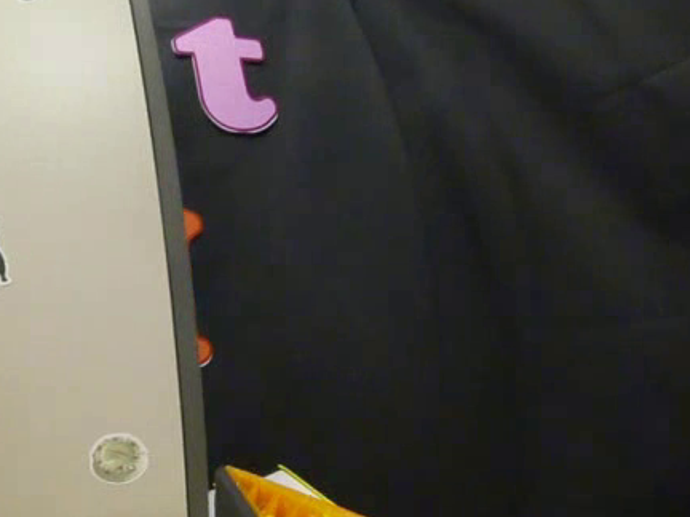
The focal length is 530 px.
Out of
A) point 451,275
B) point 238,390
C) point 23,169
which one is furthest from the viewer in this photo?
point 451,275

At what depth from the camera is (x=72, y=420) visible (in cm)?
22.3

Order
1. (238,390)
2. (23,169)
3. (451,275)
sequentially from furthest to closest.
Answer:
(451,275)
(238,390)
(23,169)

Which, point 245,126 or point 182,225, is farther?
point 245,126

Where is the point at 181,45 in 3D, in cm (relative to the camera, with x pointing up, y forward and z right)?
(45.1, 84.8, -27.0)

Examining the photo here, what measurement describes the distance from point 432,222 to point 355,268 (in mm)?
202

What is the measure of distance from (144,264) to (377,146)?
31.45 inches

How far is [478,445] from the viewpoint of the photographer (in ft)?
3.022

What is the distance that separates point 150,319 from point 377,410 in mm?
735

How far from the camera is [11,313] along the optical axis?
21.4 centimetres

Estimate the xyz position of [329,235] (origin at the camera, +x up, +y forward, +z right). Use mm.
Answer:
(45, 916, -27)

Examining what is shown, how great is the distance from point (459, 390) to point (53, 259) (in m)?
0.881

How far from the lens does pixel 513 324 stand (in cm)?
91.1

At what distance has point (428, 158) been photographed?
3.355 feet

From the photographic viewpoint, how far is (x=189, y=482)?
9.94 inches

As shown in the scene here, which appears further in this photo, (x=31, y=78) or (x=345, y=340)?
(x=345, y=340)

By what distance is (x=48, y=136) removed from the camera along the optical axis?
24.0 centimetres

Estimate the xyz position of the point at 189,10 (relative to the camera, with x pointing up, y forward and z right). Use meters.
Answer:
(0.553, 0.872, -0.256)

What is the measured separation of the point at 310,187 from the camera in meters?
0.915

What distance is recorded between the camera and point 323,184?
92.8 centimetres

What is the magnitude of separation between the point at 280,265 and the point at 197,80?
402mm

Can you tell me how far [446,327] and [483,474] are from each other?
1.090ft

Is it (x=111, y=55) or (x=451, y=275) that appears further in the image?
(x=451, y=275)
